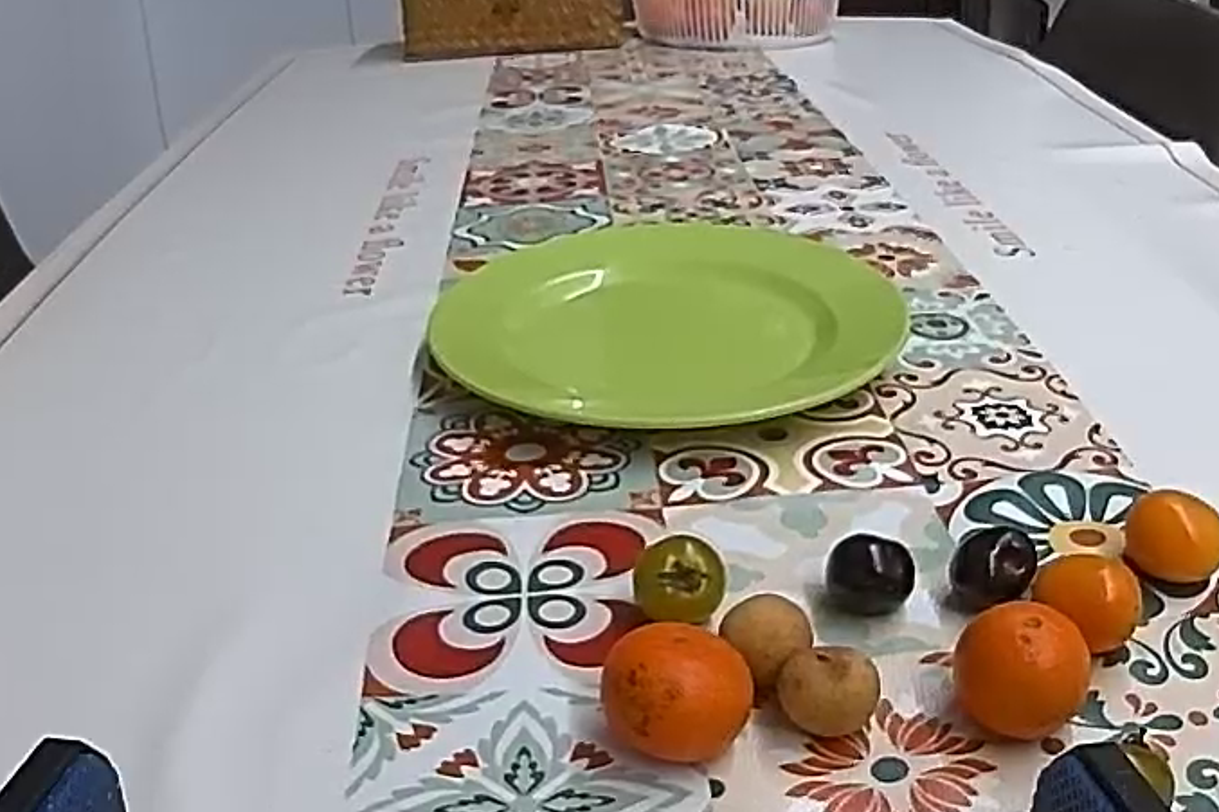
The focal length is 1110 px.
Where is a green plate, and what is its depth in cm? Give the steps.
Position in the image: (685, 321)
Edges: (431, 325), (906, 325)
Apparent size = 906 - 431 = 475 px
Physical size ≈ 21.6 cm
Depth = focal length · physical size / apparent size = 1110 · 21.6 / 475 = 50.5 cm
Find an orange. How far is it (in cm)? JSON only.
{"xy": [1016, 661], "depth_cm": 27.6}
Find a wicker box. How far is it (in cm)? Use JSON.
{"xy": [515, 4], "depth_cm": 117.8}
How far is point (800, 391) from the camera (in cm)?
43.7
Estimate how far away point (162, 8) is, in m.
2.018
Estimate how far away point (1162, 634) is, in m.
0.316
